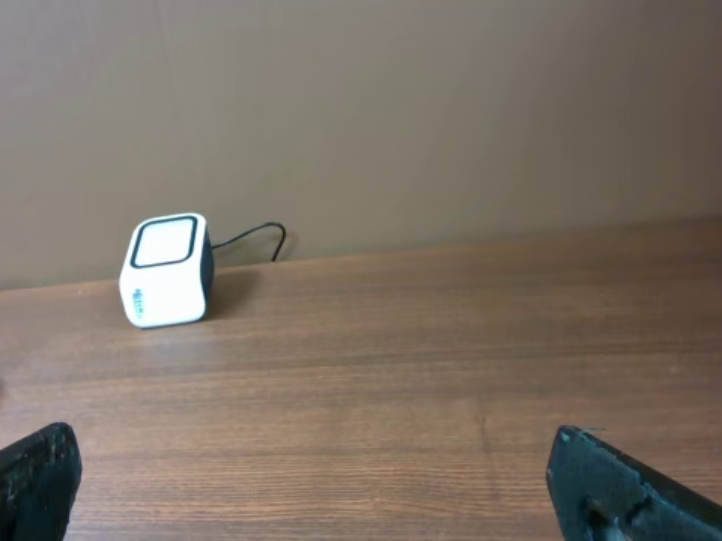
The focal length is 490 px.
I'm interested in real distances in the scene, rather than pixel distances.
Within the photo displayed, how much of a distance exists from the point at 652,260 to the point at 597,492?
53.1 centimetres

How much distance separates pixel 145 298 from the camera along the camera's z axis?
49.8 centimetres

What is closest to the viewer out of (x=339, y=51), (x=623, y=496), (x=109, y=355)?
(x=623, y=496)

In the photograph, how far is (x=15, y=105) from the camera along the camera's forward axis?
0.564 metres

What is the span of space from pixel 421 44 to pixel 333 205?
0.210 metres

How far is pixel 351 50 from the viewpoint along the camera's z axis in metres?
0.543

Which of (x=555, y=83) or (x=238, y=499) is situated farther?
(x=555, y=83)

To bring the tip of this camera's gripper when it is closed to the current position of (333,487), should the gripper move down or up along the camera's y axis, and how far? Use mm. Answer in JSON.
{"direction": "down", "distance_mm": 105}

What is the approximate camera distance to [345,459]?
1.087ft

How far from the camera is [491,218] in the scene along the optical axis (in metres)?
0.630

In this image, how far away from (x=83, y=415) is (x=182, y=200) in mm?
311

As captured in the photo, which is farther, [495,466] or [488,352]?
[488,352]

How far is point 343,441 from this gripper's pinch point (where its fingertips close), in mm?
267

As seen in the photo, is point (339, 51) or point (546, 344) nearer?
point (546, 344)

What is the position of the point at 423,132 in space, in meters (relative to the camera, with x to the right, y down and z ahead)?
(0.072, -0.162, 0.583)

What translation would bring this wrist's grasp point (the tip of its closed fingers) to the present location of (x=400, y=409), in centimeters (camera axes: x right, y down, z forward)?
(3.9, 7.0, 27.7)

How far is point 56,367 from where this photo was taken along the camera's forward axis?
0.464 meters

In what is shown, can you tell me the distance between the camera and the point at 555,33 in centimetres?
53.8

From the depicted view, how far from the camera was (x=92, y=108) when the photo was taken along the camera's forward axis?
22.31 inches

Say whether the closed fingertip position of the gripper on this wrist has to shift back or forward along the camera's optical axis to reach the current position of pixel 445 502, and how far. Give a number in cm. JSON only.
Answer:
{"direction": "forward", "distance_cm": 20.2}

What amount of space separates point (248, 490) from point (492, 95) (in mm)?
479

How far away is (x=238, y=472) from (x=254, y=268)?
1.109ft

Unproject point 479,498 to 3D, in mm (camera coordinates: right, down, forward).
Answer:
(70, 136, 297)

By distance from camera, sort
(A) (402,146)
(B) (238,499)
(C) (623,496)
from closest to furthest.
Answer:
(C) (623,496) < (B) (238,499) < (A) (402,146)

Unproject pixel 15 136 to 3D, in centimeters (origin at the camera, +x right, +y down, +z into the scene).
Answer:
(-44.1, -17.3, 58.0)

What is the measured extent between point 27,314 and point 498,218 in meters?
0.606

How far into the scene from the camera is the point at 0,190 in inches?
24.05
